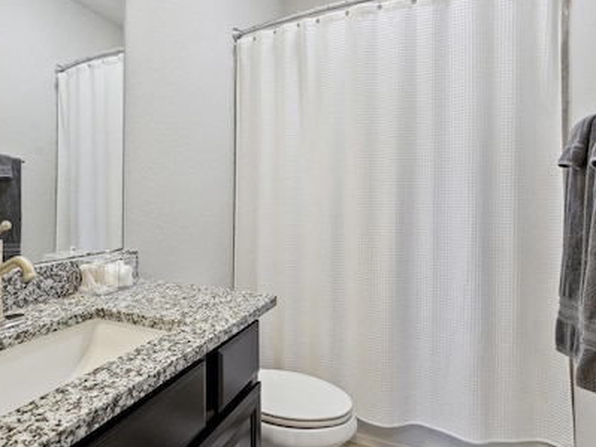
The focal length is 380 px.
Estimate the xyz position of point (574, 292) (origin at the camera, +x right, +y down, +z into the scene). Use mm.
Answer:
(778, 194, 1210)

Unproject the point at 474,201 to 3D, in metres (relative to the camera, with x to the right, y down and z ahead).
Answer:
(0.69, -0.09, 1.62)

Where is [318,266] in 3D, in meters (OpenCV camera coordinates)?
(0.08, 0.20, 1.80)

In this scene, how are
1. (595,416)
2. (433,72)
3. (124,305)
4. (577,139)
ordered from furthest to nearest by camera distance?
(433,72) > (595,416) > (577,139) > (124,305)

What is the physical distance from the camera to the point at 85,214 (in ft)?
3.76

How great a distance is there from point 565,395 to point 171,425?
5.05ft

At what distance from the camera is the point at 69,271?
3.40 feet

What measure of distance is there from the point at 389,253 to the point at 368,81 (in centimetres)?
76

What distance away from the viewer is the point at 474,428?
166 cm

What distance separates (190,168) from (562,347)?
1.40 meters

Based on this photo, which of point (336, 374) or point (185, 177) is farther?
point (336, 374)

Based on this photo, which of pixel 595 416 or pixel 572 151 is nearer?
pixel 572 151

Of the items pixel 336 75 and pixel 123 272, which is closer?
pixel 123 272

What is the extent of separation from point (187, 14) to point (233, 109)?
514 millimetres

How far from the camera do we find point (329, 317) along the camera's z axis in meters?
1.79

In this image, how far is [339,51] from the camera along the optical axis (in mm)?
1742

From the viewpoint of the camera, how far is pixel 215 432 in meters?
0.82

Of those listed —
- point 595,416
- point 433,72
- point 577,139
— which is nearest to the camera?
point 577,139

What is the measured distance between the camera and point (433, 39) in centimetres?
162

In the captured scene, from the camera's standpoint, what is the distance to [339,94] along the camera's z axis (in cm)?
175

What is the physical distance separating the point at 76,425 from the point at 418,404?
1580 mm

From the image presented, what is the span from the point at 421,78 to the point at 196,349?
56.9 inches

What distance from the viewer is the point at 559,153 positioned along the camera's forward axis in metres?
1.56
